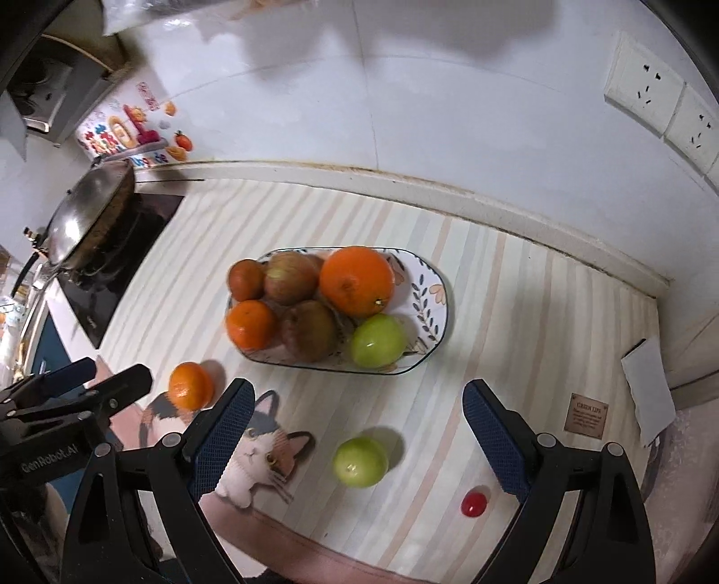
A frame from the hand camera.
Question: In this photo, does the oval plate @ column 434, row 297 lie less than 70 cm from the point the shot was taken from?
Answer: yes

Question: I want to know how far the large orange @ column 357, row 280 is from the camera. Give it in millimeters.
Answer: 275 mm

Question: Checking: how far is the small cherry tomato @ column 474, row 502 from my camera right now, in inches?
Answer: 9 in

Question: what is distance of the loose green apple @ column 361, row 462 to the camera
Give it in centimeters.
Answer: 22 cm

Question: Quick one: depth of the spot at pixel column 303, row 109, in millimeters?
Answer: 317 mm

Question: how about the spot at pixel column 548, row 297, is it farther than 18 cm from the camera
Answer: yes

